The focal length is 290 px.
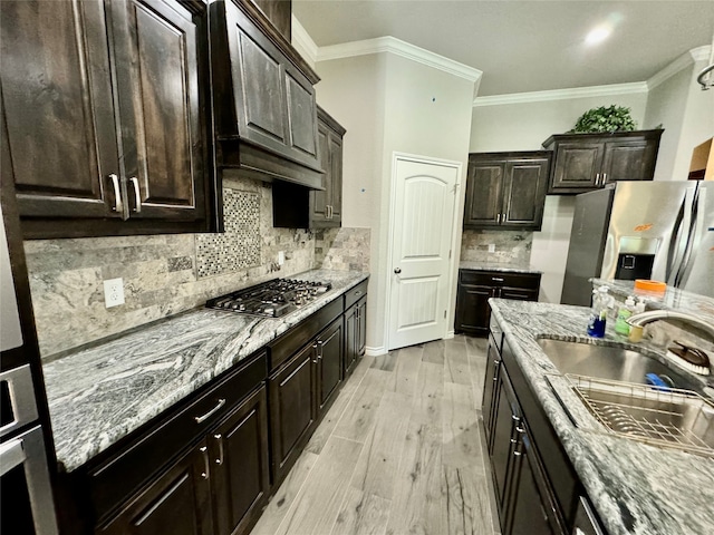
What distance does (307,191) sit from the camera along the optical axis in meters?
2.39

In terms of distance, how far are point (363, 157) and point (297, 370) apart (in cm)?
223

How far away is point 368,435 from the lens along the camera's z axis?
213cm

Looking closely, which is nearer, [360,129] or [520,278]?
[360,129]

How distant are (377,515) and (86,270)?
1.81 metres

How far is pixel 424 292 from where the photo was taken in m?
3.49

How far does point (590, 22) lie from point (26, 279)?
381 centimetres

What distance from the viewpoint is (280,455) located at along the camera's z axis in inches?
63.1

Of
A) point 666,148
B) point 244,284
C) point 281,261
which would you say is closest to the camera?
point 244,284

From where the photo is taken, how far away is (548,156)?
3.65 metres

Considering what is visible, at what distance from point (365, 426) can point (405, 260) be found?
1.73m

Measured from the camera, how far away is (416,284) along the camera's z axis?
3.42 metres

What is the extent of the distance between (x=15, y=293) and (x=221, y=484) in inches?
40.9

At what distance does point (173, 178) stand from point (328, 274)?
6.29ft

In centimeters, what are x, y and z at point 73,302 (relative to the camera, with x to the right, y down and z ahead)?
(-112, 14, 116)

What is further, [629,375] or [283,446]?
[283,446]

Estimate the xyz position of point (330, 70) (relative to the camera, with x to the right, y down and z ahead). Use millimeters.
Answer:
(-269, -2023, 3027)

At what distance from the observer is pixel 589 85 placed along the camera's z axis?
357cm

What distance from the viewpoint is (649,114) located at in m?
3.48

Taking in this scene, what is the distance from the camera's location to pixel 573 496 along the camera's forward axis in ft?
2.45

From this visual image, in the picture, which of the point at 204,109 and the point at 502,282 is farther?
the point at 502,282

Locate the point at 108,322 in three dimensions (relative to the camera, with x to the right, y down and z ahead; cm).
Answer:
(-109, 24, 130)

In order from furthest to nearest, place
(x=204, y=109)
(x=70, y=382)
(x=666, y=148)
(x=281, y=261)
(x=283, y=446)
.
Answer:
(x=666, y=148)
(x=281, y=261)
(x=283, y=446)
(x=204, y=109)
(x=70, y=382)
